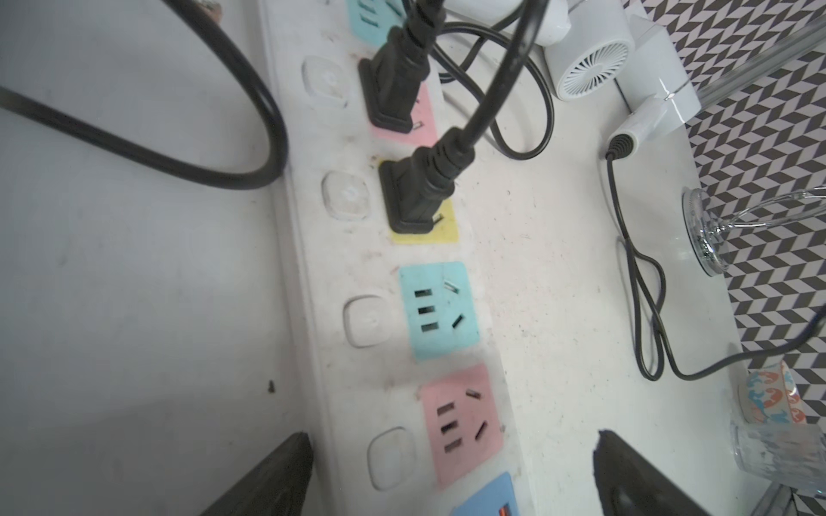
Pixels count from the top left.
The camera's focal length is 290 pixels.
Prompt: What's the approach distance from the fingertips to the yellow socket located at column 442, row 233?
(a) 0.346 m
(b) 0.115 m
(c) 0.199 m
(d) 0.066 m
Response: (d) 0.066 m

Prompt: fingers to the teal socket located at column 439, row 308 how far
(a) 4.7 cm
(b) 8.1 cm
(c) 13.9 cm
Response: (a) 4.7 cm

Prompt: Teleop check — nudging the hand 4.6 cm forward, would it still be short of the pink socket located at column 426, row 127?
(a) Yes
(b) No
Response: (a) Yes

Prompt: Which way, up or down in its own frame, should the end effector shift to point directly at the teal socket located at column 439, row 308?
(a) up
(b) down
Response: (a) up

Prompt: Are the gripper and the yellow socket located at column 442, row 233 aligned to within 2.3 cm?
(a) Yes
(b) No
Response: (b) No

